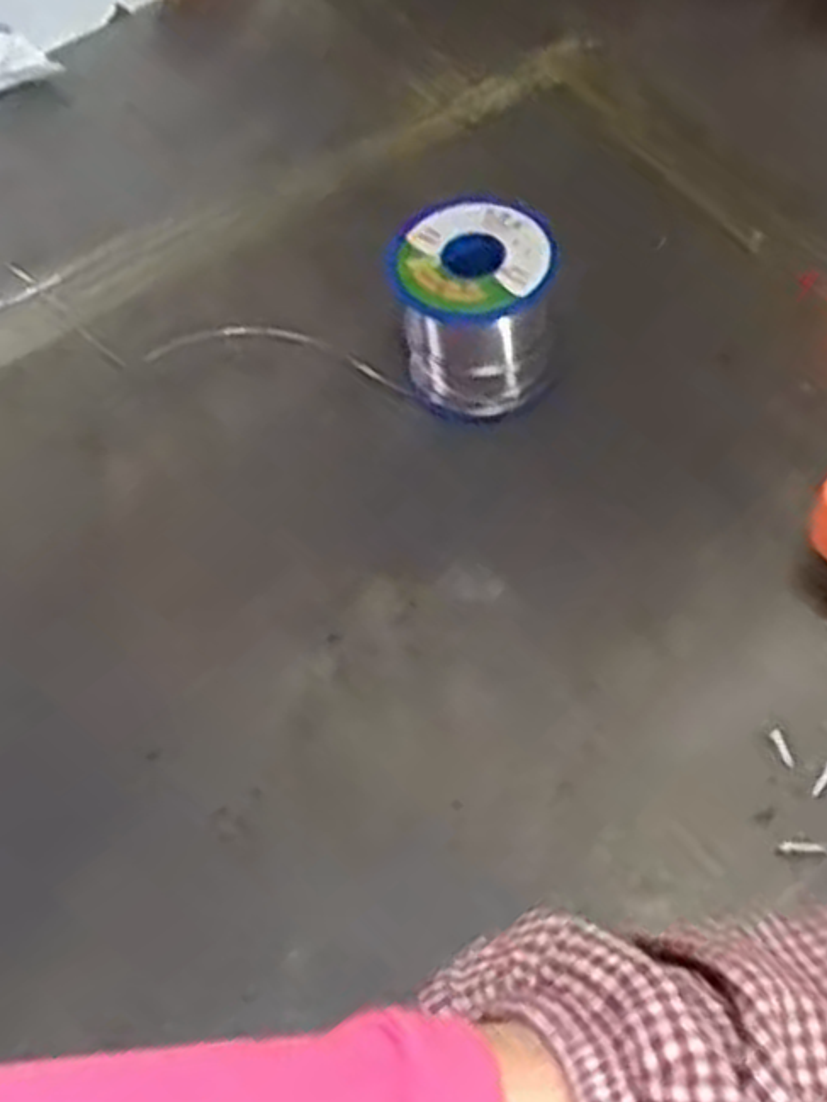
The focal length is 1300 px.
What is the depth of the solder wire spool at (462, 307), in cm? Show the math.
Edge pixels: (472, 196), (472, 420)
Actual size: about 9.1 cm
Size in the image = 420 - 196 = 224 px
Distance from the camera = focal length * actual size / size in the image = 1300 * 9.1 / 224 = 52.8 cm
